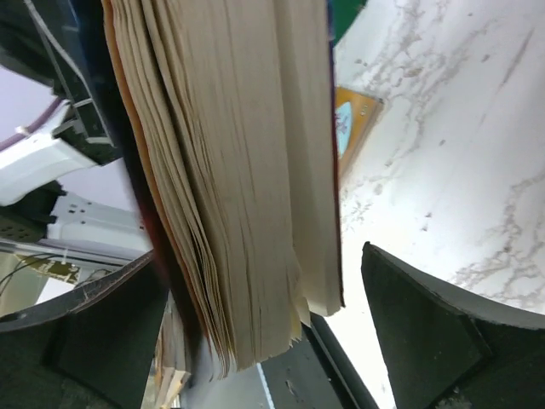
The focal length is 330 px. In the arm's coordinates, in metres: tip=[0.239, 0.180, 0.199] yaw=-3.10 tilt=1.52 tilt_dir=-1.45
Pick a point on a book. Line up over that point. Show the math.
Book: at (266, 162)
Going straight down, the gripper lands at: (510, 310)
Offset right in the picture ≈ 0.064 m (measured parallel to the ground, though from here the point appears left of the landing spot)
Offset up in the picture ≈ -0.013 m (measured parallel to the ground, though from here the point appears above the landing spot)
Picture right, in the arm's axes = (cos(yaw), sin(yaw)) = (cos(-3.10), sin(-3.10)) = (-0.999, -0.042)
Picture up, in the arm's axes = (-sin(yaw), cos(yaw)) = (0.042, -0.999)
Move = offset right × picture right + offset up × picture up = 0.064 × (-0.999, -0.042) + (-0.013) × (0.042, -0.999) = (-0.064, 0.010) m
Goal = tip + move = (0.239, 0.180) + (-0.064, 0.010) = (0.175, 0.190) m
Distance to move = √((-0.064)² + 0.010²) = 0.065 m
Lined up to begin with (within 0.02 m)? 0.065 ≥ 0.02, so no
